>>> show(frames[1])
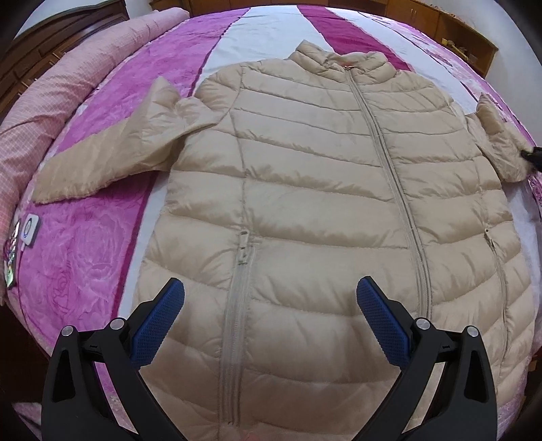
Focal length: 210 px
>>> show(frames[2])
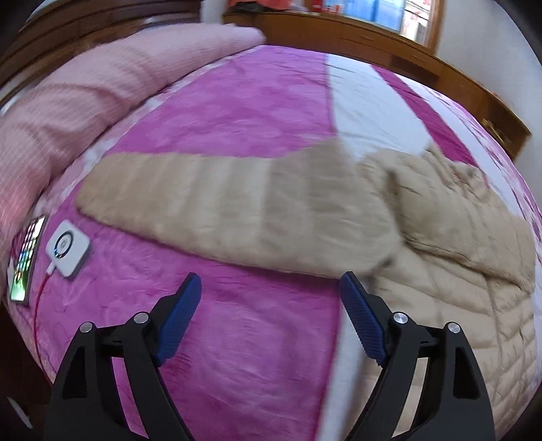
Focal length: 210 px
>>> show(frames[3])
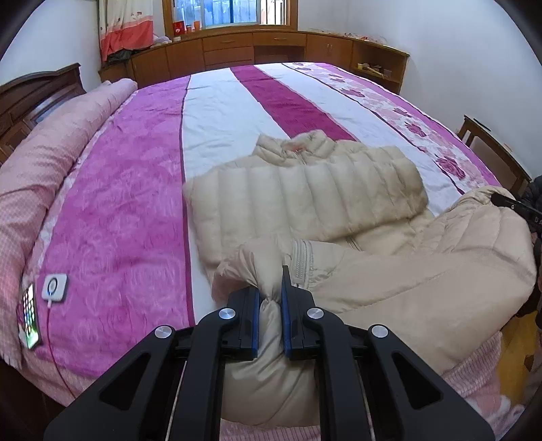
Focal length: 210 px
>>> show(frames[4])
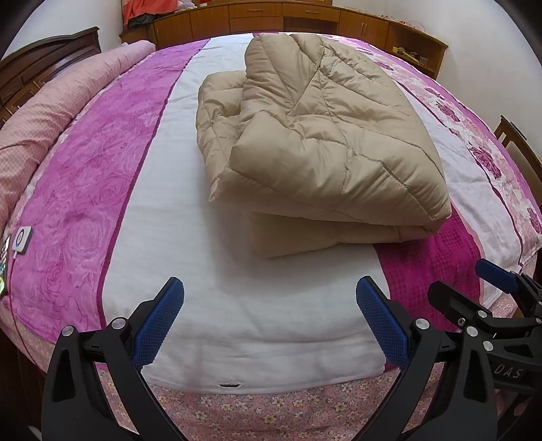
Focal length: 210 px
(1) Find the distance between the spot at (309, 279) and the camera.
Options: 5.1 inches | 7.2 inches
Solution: 7.2 inches
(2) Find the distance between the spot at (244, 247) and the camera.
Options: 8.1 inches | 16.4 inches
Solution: 8.1 inches
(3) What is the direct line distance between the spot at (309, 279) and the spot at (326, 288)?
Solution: 0.7 inches
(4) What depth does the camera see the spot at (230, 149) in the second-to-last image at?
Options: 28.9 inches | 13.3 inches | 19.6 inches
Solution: 19.6 inches
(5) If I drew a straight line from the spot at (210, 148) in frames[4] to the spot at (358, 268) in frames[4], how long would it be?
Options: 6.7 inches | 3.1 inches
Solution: 6.7 inches
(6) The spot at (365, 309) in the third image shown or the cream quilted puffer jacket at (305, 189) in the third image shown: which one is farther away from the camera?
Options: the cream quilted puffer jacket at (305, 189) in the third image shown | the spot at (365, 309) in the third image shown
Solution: the cream quilted puffer jacket at (305, 189) in the third image shown
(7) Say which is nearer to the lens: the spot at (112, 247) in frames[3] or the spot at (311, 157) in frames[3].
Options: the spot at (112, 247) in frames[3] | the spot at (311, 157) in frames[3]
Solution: the spot at (112, 247) in frames[3]
